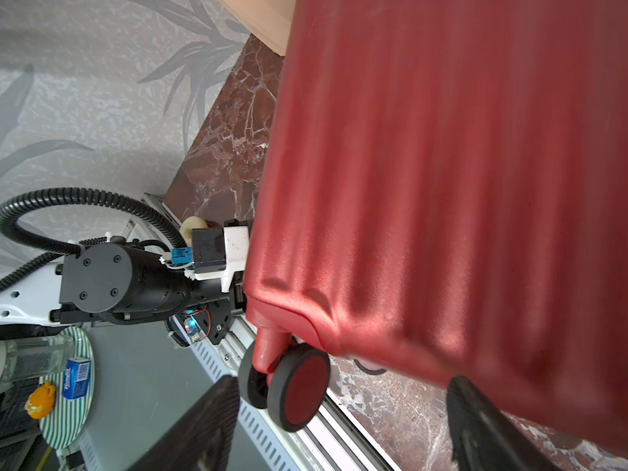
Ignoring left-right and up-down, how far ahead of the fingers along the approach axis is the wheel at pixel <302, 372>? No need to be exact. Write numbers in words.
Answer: Six centimetres.
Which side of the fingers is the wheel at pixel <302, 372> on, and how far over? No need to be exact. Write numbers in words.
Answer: Left by three centimetres.
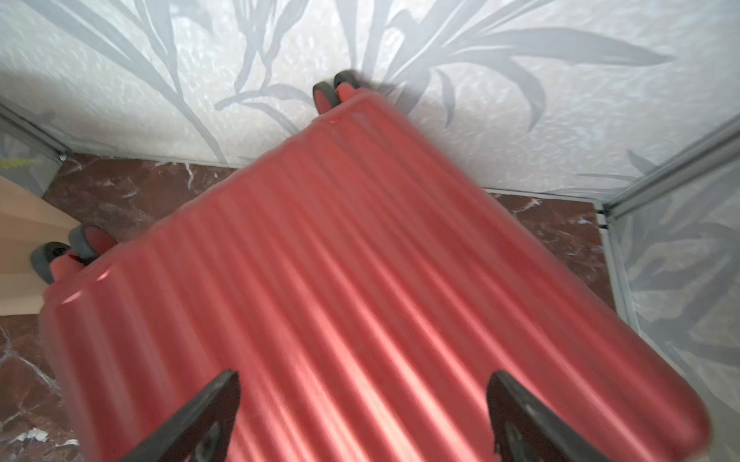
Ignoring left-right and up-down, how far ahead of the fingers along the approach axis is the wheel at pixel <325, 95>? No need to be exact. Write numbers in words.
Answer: Thirty-three centimetres.
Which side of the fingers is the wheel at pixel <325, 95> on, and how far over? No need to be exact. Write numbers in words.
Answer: Left by five centimetres.
